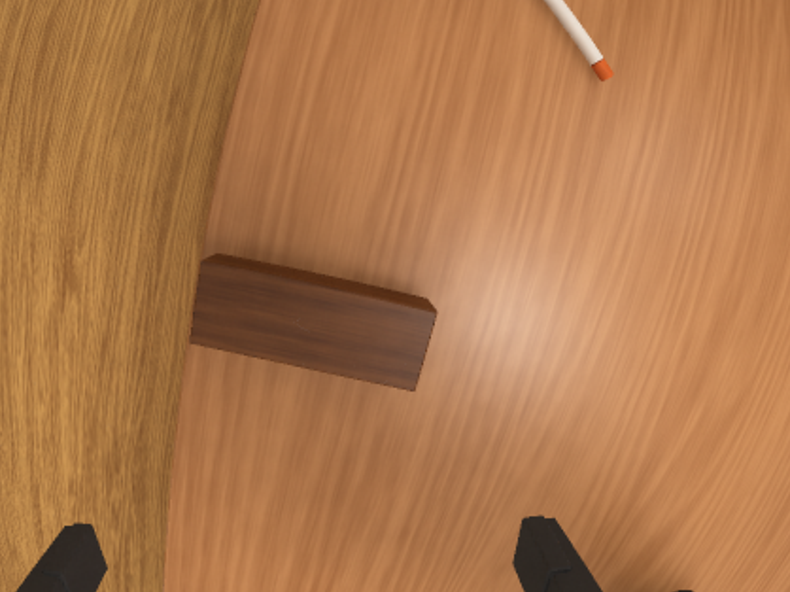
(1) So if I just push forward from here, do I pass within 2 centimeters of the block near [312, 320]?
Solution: yep
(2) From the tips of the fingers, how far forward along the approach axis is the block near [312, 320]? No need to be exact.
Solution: about 18 centimeters
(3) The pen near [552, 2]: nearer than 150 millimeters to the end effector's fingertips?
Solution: nope
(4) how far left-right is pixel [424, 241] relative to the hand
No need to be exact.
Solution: 6 centimeters right
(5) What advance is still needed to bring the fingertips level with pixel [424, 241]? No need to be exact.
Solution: about 22 centimeters
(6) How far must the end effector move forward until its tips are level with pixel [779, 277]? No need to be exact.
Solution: about 21 centimeters
